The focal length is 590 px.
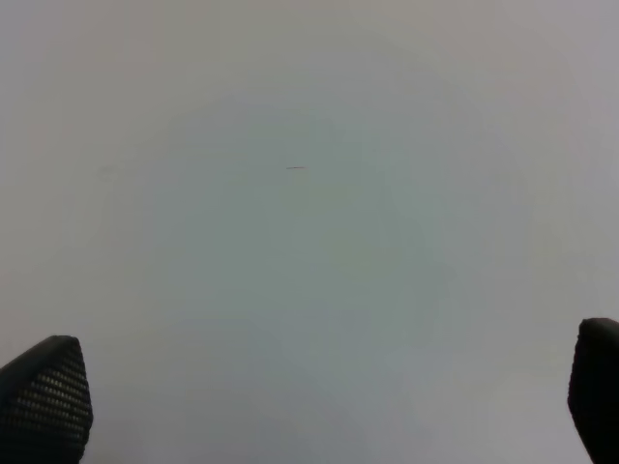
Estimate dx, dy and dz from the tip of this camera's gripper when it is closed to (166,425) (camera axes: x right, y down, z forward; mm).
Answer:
(-90, 87, 233)

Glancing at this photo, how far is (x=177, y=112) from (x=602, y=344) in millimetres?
423

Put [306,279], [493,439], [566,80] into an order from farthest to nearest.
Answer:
[566,80], [306,279], [493,439]

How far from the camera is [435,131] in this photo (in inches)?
18.76

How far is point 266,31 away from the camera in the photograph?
530 mm

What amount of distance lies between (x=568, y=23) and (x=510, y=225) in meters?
0.24

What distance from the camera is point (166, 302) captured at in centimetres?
39.4

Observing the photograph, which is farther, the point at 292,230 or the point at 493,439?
the point at 292,230

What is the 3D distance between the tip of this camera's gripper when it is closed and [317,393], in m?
0.26

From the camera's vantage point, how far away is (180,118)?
477 mm

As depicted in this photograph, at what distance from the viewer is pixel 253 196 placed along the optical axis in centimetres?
44.1

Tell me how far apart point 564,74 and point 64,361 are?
0.51 meters

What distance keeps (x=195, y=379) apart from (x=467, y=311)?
18.2 centimetres

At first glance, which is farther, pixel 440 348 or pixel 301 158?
pixel 301 158

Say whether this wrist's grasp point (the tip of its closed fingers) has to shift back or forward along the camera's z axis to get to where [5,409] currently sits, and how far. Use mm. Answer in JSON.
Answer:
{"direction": "back", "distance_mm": 28}

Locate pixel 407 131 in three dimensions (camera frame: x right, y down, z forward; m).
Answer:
(0.077, -0.082, 0.476)

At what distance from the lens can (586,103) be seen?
0.50m

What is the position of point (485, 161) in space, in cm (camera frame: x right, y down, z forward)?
(13.5, -5.6, 46.2)

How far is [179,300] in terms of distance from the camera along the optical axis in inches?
15.57

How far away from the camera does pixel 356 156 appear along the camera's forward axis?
462mm

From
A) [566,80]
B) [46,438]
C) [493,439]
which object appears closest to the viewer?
[46,438]

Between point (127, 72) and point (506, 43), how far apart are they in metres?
0.33

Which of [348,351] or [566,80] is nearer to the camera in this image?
[348,351]

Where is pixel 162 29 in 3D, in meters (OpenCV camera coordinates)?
(-0.133, -0.181, 0.527)

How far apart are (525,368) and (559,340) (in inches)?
1.26

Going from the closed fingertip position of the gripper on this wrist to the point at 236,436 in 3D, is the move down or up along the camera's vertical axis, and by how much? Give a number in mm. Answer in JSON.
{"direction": "down", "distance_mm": 92}

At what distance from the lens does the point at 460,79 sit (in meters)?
0.51
